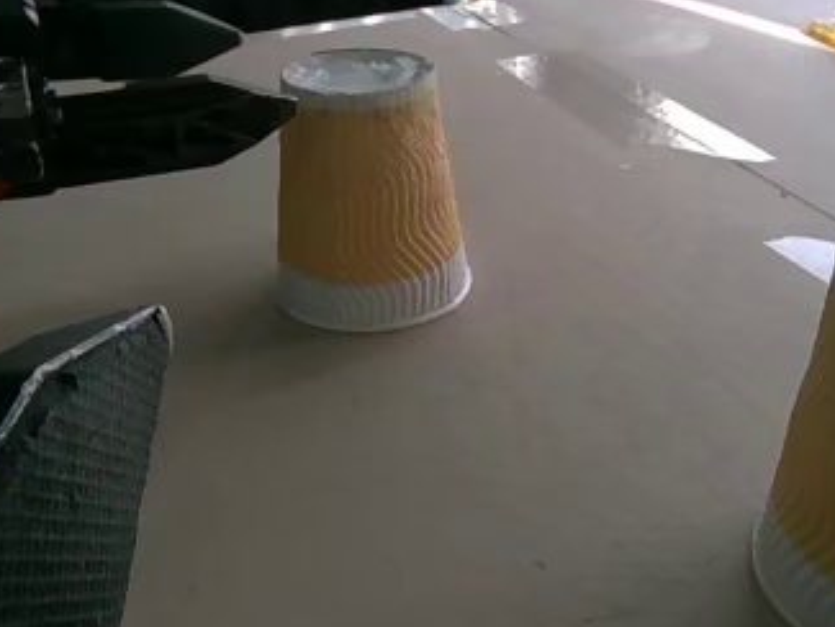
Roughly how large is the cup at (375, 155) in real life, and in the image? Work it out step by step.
Actual span ~ 9.9 cm
Edges: (375, 50), (375, 330)
Apparent span = 330 - 50 = 280 px
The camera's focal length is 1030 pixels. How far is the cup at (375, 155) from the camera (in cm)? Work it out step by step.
Distance from the camera = focal length * actual span / apparent span = 1030 * 9.9 / 280 = 36.4 cm
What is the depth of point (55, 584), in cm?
7.5
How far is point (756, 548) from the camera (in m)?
0.257
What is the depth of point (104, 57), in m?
0.345
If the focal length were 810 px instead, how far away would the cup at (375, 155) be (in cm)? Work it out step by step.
Distance from the camera = focal length * actual span / apparent span = 810 * 9.9 / 280 = 28.6 cm
